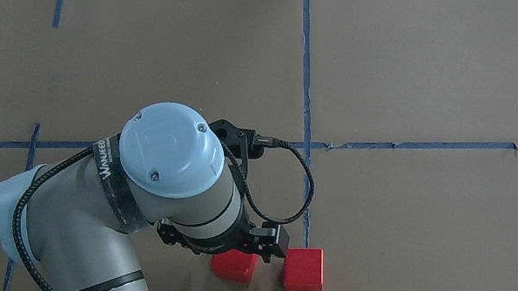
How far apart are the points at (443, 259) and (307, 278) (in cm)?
19.6
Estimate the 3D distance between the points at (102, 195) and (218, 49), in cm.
52.2
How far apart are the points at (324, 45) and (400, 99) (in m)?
0.151
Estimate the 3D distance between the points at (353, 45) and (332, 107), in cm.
12.0
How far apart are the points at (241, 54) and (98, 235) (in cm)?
52.7
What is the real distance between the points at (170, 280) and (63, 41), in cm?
43.6
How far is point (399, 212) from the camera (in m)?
0.862
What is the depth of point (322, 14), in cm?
97.9
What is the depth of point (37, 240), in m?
0.498
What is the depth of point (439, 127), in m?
0.909
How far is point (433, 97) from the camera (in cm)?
93.2
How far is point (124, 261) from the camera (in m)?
0.513
